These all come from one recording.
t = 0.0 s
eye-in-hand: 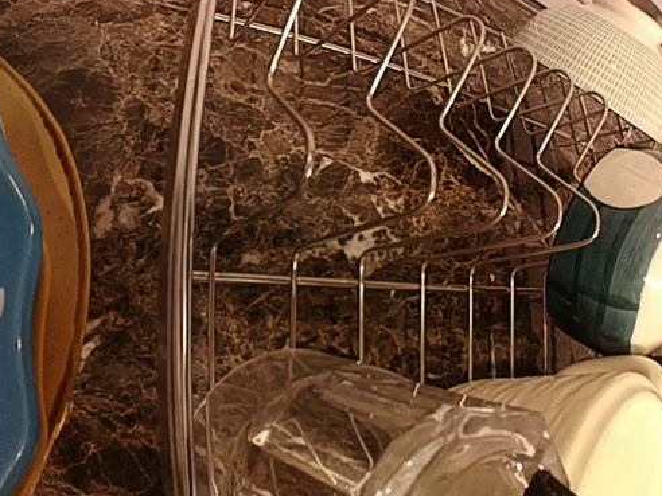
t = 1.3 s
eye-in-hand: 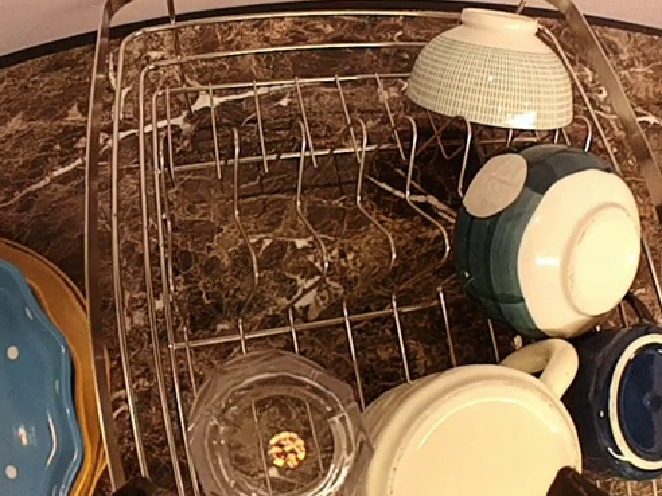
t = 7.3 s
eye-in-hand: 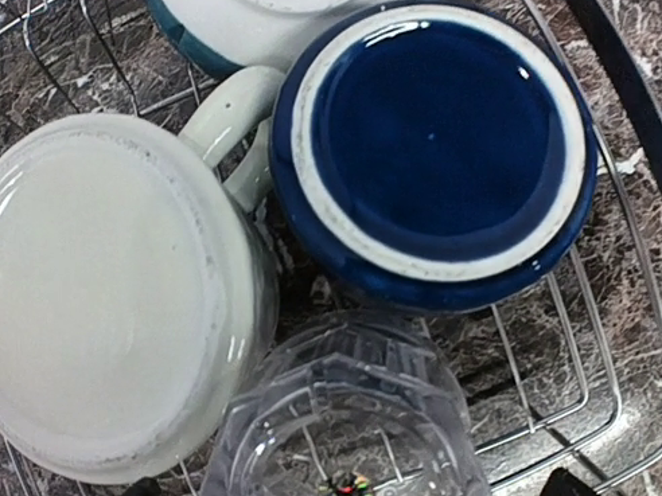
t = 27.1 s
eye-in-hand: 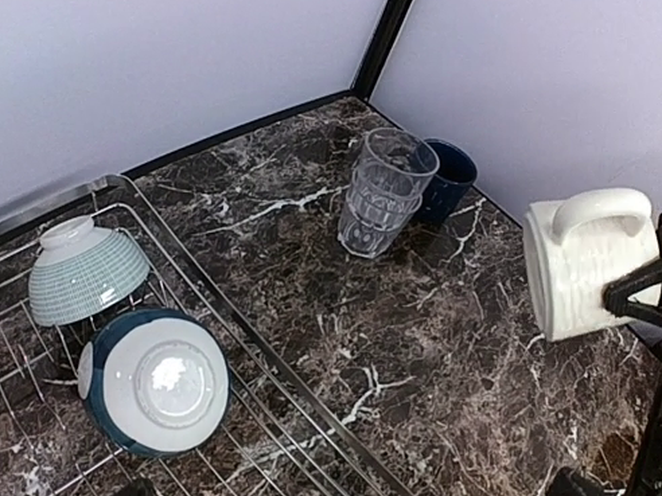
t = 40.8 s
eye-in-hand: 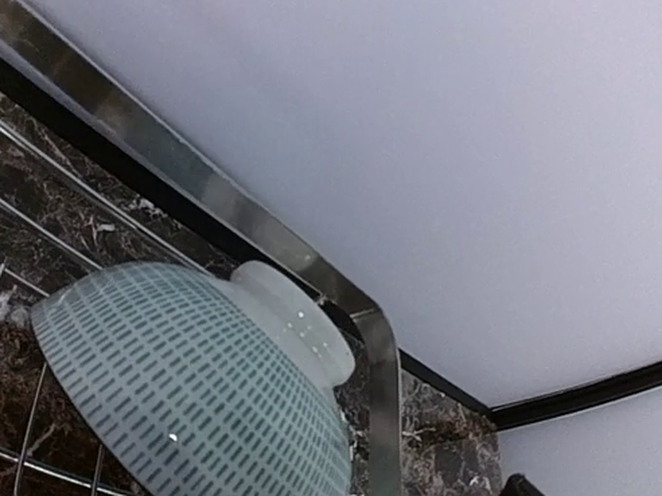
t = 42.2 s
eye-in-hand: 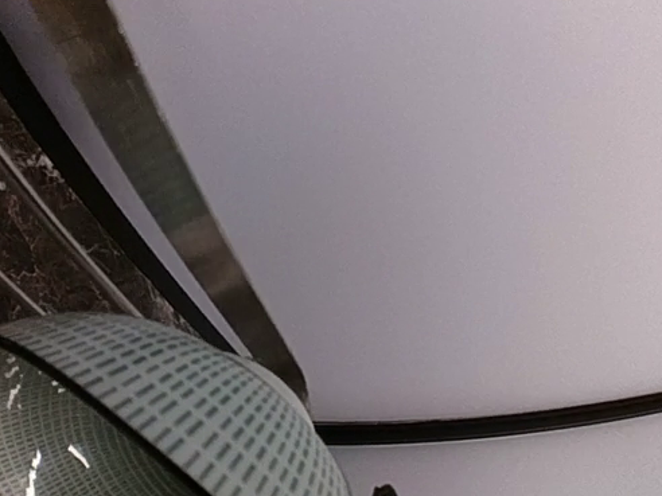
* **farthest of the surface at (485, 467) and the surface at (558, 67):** The surface at (485, 467).
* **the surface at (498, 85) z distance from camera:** 19 centimetres.
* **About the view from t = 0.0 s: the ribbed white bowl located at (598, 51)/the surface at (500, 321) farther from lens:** The surface at (500, 321).
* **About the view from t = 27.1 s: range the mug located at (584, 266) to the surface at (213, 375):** 25 centimetres.
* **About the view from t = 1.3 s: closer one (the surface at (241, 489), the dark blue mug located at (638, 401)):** The surface at (241, 489).
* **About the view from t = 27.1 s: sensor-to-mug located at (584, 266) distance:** 25 centimetres.
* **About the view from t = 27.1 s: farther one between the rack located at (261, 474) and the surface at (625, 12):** The surface at (625, 12).
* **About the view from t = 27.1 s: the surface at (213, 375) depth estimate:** 30 centimetres.
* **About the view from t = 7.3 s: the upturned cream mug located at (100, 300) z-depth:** 10 centimetres.
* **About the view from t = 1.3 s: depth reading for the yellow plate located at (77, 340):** 22 centimetres.
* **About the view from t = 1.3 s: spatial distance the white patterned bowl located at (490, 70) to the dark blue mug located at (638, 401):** 19 centimetres.
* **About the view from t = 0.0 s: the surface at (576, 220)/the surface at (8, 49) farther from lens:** The surface at (576, 220).
